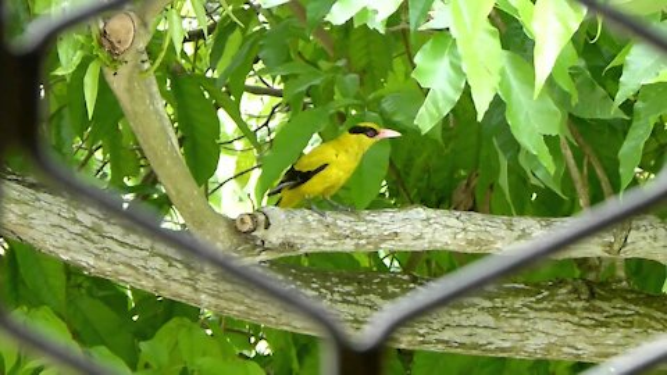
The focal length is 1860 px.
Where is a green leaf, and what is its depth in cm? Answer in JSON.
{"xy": [528, 110], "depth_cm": 251.5}
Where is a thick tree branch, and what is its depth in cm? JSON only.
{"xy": [160, 131], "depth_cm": 280.9}
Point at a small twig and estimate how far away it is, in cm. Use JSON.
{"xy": [592, 160], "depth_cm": 328.5}
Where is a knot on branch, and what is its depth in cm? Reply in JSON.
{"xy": [118, 34], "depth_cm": 249.4}
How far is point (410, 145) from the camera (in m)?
3.605
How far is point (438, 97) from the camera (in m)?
2.473
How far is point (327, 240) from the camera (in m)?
2.979
